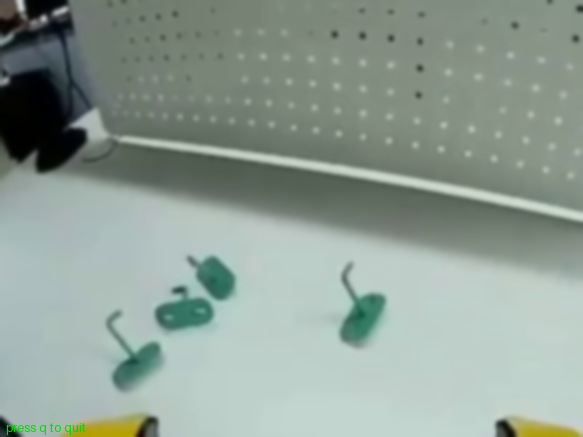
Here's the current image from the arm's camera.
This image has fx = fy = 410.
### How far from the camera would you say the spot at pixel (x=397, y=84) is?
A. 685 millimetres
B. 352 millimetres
B

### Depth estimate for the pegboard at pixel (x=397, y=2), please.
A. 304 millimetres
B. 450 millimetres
A

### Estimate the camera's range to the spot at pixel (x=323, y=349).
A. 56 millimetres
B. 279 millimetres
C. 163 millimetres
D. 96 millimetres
B

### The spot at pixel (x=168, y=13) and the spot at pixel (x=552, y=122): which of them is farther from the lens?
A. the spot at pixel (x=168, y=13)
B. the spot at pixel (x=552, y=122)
A

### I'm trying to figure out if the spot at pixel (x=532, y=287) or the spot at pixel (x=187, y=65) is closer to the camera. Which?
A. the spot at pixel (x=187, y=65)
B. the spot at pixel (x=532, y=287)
B

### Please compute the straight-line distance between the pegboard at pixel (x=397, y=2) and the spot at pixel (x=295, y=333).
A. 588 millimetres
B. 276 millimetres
B

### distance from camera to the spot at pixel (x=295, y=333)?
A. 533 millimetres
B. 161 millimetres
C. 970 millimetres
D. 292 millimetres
D

